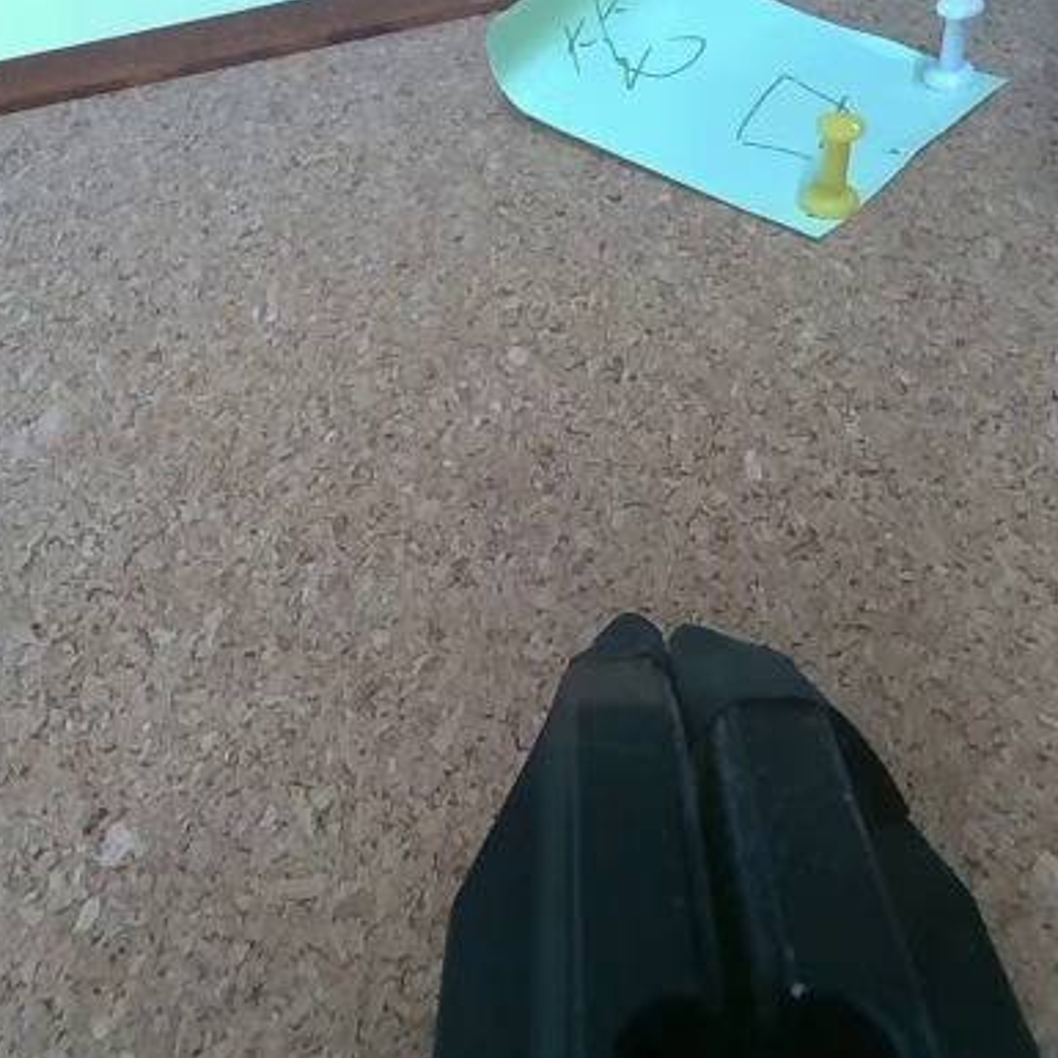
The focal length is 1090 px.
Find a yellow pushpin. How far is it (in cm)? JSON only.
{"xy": [828, 196], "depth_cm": 15.2}
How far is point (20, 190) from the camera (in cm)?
18.5
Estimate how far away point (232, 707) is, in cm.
11.3
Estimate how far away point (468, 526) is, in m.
0.124
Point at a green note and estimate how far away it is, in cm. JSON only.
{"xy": [644, 56], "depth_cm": 18.2}
